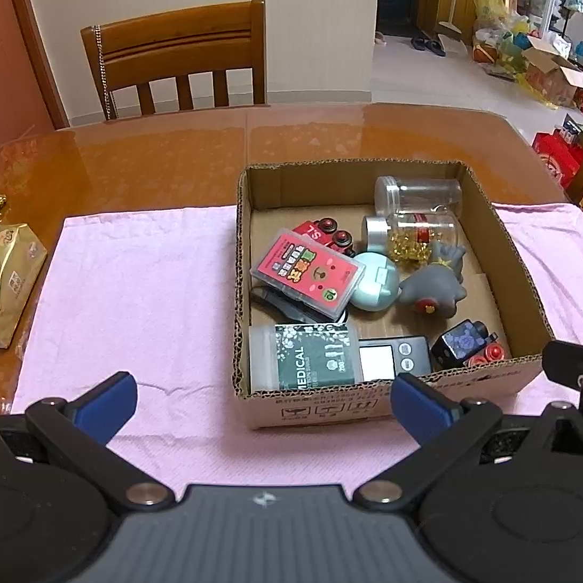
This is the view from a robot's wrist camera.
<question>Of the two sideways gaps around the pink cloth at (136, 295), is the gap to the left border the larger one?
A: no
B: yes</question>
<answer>A: no</answer>
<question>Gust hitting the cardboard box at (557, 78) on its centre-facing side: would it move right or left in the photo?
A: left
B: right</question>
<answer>B: right</answer>
